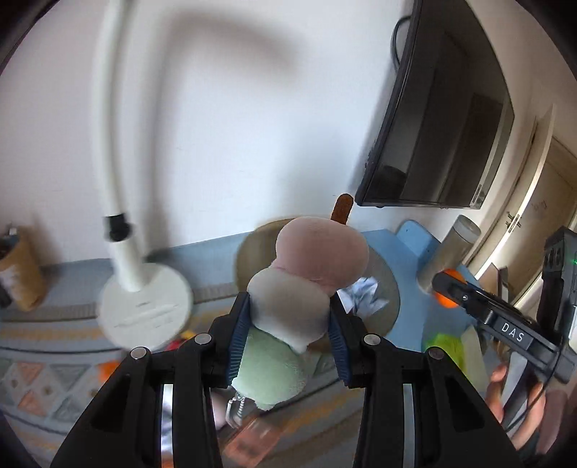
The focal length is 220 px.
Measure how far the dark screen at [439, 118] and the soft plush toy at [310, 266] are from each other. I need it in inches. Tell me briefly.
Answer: Best guess: 15.6 inches.
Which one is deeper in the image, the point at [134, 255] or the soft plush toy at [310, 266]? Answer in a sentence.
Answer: The point at [134, 255] is the farther one.
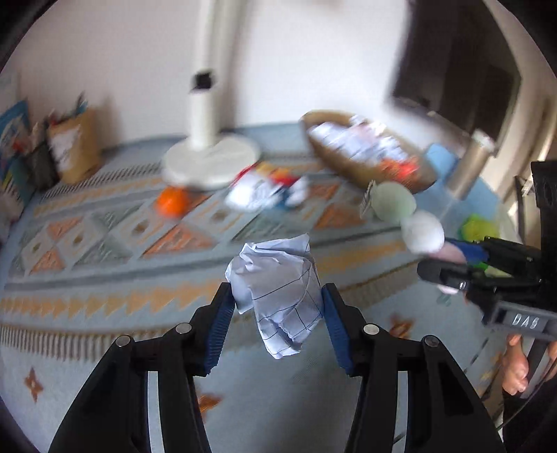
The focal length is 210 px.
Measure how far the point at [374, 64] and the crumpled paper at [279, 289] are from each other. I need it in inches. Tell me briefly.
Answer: Best guess: 21.0 inches.
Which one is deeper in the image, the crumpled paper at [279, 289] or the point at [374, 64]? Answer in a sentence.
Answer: The point at [374, 64] is the farther one.
